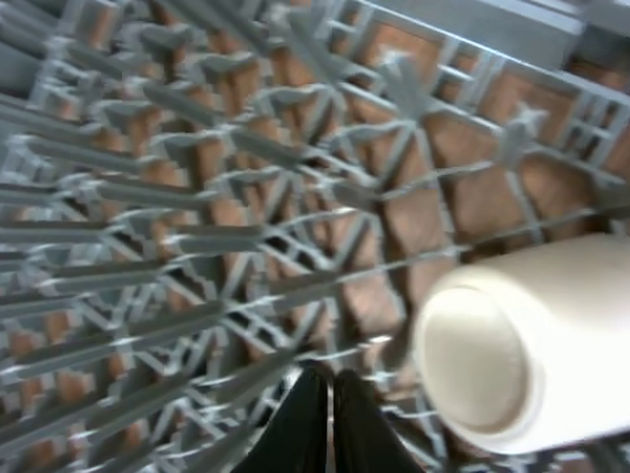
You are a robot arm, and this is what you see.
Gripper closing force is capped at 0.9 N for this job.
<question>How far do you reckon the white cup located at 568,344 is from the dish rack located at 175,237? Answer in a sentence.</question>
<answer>Measured point to point, the white cup located at 568,344 and the dish rack located at 175,237 are 15.6 centimetres apart.</answer>
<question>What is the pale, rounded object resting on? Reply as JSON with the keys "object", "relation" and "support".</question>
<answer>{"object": "white cup", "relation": "on", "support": "grey rack"}</answer>
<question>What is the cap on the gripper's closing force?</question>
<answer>0.9 N</answer>
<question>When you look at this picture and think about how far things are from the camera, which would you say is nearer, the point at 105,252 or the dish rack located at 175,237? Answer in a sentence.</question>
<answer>The nearer to the camera, of the point at 105,252 and the dish rack located at 175,237, is the dish rack located at 175,237.</answer>
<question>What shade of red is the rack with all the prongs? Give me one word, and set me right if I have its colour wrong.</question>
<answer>Grey</answer>
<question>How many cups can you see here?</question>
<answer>There is one cup in view.</answer>
